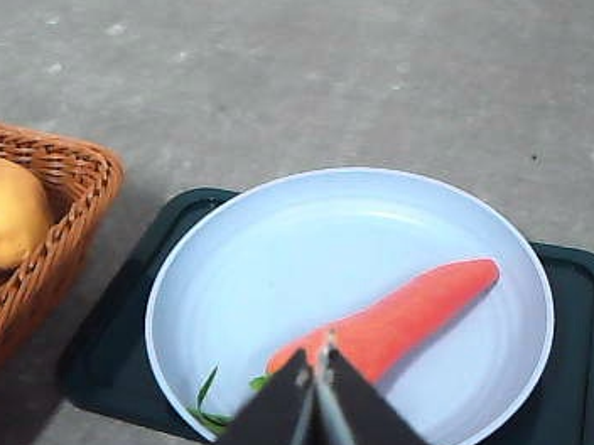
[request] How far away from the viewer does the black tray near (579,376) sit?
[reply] 35.8 cm
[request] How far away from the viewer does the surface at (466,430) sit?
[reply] 32.4 cm
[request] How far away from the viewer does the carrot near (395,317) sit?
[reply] 35.1 cm
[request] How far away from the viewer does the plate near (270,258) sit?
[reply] 42.0 cm
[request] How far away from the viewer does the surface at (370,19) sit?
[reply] 63.3 cm
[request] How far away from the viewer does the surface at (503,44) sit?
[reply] 58.7 cm
